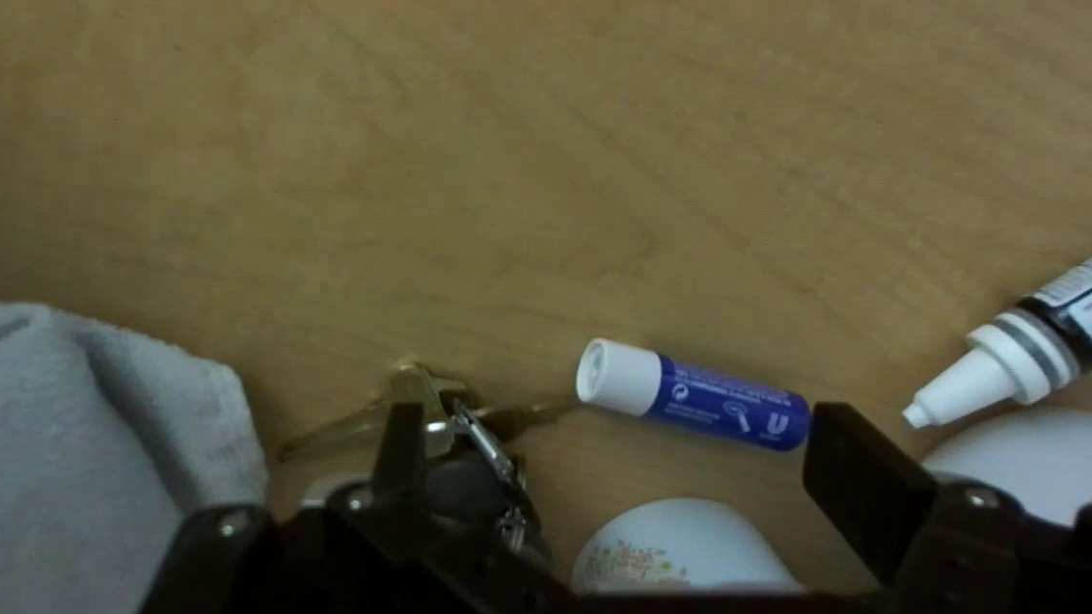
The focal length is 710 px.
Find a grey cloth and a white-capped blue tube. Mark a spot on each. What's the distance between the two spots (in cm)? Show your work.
Grey cloth: pixel (52, 432), depth ≈ 16.8 cm
White-capped blue tube: pixel (640, 384), depth ≈ 19.7 cm
Difference across the image ≈ 14.6 cm
Depth difference = 19.7 - 16.8 = 2.9 cm
Straight-line distance = sqrt(difference across the image^2 + depth difference^2) = sqrt(14.6^2 + 2.9^2) = 14.9 cm
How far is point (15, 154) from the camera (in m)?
0.171
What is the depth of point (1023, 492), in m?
0.207
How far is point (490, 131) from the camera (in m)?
0.177
